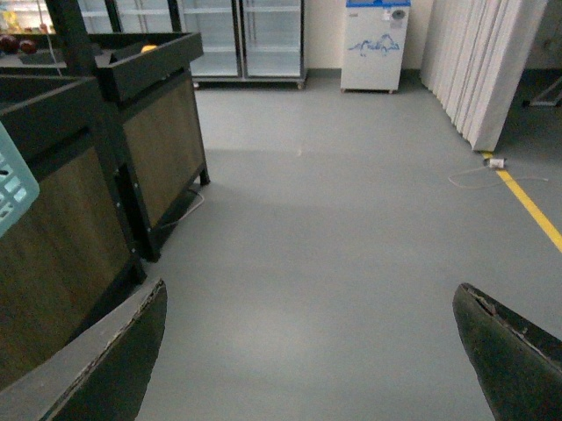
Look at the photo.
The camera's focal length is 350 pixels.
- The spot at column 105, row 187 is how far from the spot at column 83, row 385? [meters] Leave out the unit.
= 1.100
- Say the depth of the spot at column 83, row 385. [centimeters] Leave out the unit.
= 6.4
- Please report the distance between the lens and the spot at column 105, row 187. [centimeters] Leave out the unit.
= 104.3
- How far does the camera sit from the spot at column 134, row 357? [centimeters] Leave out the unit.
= 8.1
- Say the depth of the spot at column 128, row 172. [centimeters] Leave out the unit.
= 112.2
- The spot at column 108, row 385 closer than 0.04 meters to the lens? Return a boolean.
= false
